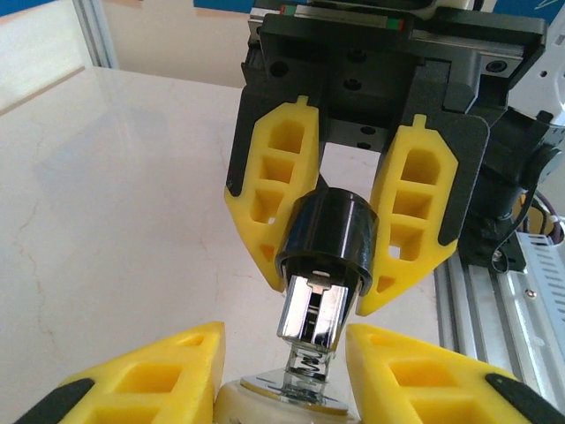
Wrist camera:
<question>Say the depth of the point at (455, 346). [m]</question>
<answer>0.324 m</answer>
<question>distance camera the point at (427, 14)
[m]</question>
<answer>0.111 m</answer>
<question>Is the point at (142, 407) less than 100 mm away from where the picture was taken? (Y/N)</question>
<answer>Y</answer>
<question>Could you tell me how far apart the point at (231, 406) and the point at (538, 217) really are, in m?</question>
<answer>0.517 m</answer>
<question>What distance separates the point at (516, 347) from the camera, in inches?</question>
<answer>12.7 in</answer>
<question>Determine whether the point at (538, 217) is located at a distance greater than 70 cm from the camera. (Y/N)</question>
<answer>N</answer>
